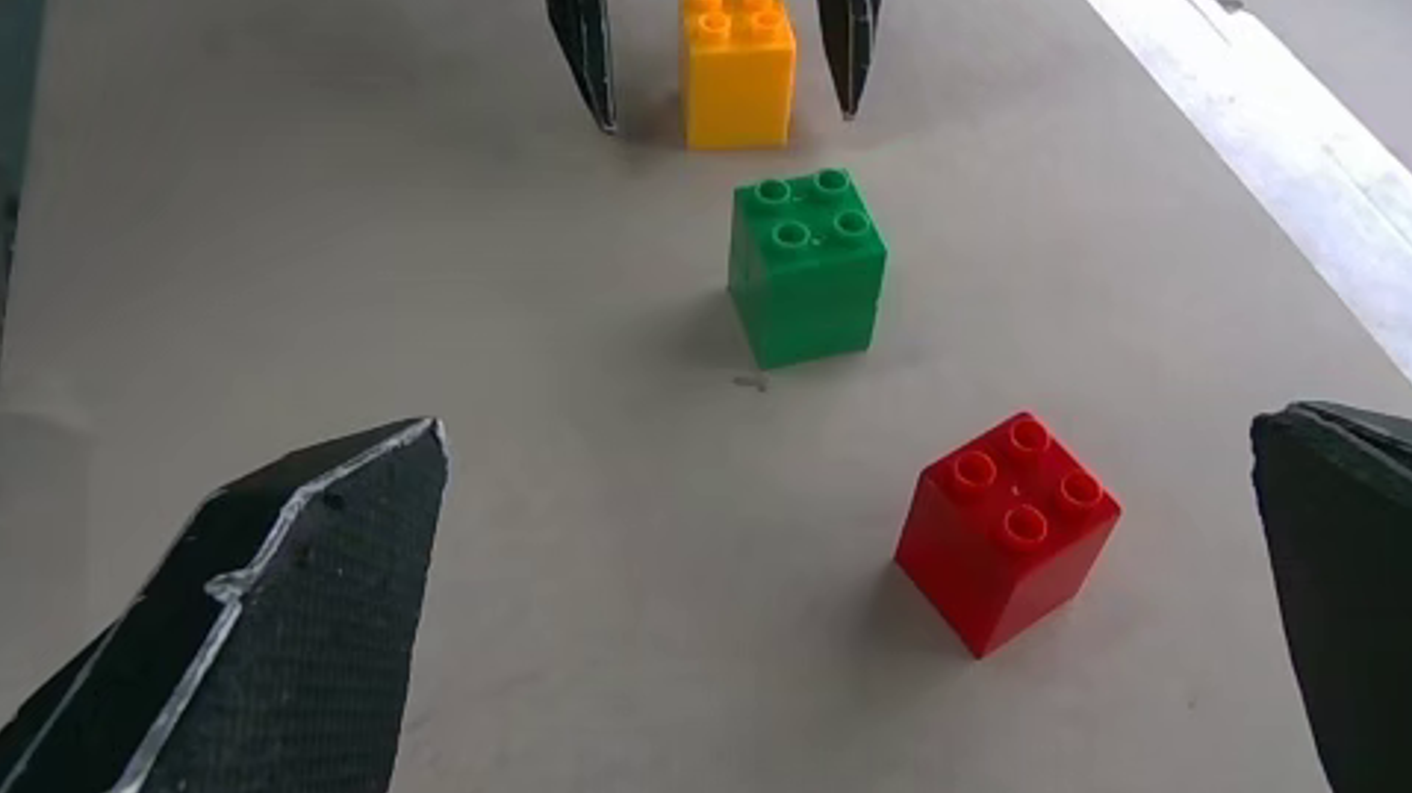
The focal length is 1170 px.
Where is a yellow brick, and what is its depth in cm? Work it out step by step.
Position in the image: (735, 28)
Edge pixels: (682, 66), (794, 66)
Span in pixels = 794 - 682 = 112 px
Physical span ≈ 3.2 cm
Depth = focal length · physical span / span in pixels = 1170 · 3.2 / 112 = 33.4 cm
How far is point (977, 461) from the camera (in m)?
0.23
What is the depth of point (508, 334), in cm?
29.9
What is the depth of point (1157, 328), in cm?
31.9
